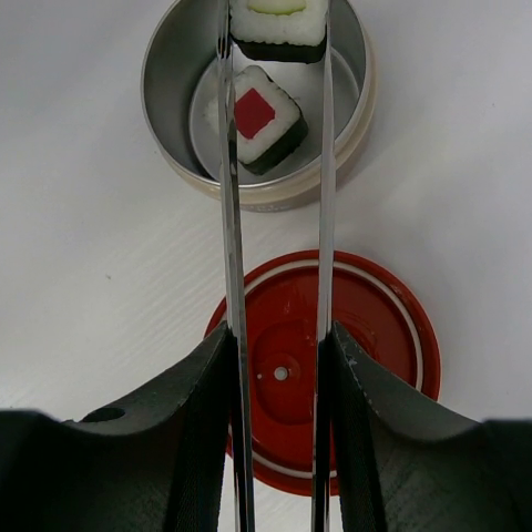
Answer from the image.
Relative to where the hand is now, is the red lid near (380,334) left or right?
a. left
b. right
b

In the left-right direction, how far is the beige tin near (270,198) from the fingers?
6mm to the left.

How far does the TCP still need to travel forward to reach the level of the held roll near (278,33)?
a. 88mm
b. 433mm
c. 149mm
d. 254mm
a

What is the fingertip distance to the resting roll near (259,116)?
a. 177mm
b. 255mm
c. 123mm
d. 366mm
c

